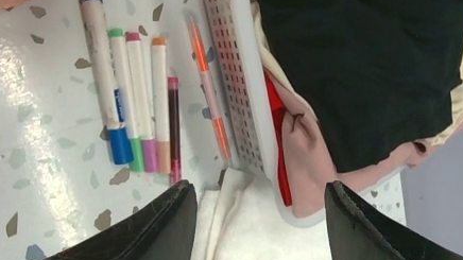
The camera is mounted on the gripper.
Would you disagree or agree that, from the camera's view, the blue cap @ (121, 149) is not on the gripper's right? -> agree
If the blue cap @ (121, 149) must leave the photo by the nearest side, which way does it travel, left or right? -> left
